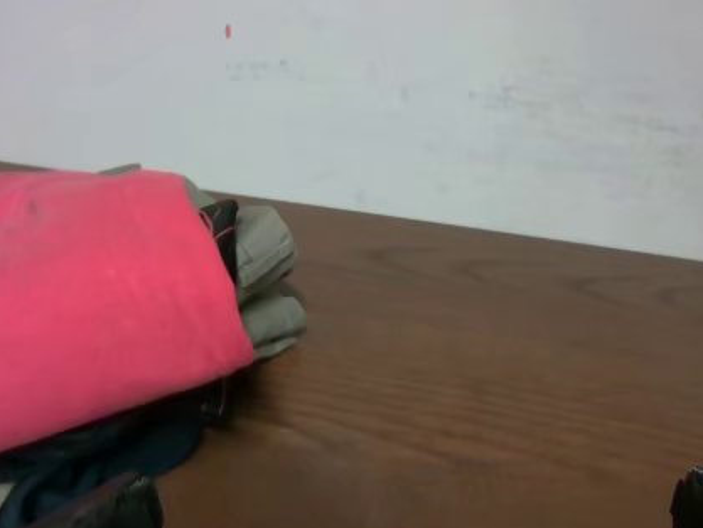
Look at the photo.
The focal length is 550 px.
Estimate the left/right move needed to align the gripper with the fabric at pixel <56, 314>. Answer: 5.4 inches to the left
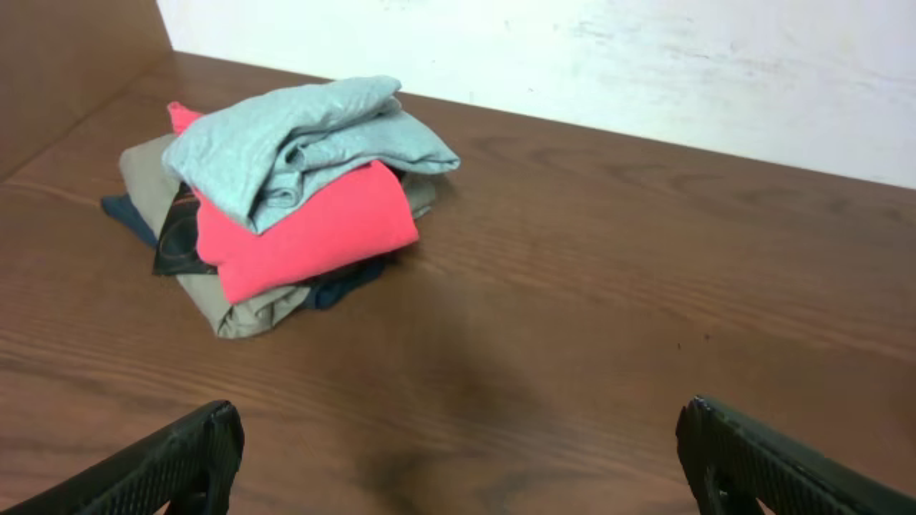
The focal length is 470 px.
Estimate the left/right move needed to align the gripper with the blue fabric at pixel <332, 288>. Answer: 4.9 inches to the left
